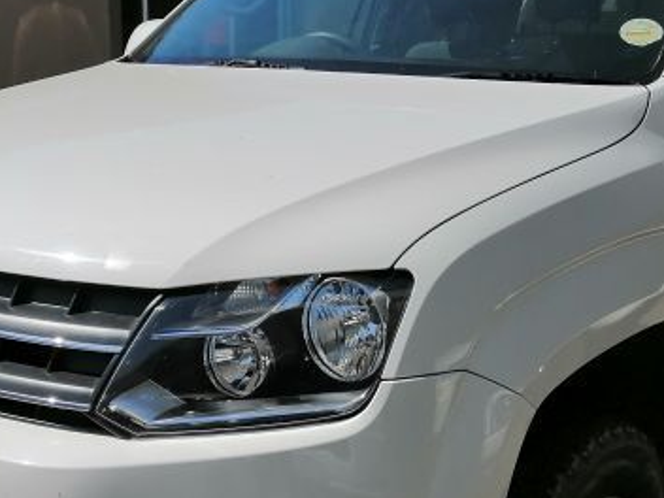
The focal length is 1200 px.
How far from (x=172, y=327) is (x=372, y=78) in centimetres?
126

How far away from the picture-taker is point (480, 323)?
78.4 inches

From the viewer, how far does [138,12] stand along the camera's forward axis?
33.1 ft

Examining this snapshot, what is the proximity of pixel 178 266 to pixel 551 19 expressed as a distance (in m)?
1.50

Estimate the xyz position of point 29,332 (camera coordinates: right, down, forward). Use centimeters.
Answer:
(-51, 14, 204)

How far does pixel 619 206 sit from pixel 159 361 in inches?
39.1

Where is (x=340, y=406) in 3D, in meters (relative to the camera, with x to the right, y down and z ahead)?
(0.01, 0.25, 1.91)

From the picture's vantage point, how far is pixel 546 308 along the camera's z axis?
2138 mm

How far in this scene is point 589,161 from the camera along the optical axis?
2413 millimetres

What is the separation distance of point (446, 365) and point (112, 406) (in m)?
0.55

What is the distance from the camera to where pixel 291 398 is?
1936 mm

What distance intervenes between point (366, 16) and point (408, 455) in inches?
72.9

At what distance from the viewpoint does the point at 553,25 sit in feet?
10.0

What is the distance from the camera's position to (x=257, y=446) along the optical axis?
6.22 ft

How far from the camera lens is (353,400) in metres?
1.91

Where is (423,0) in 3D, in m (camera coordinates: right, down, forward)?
(0.25, -0.67, 3.36)

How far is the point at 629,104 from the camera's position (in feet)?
8.63
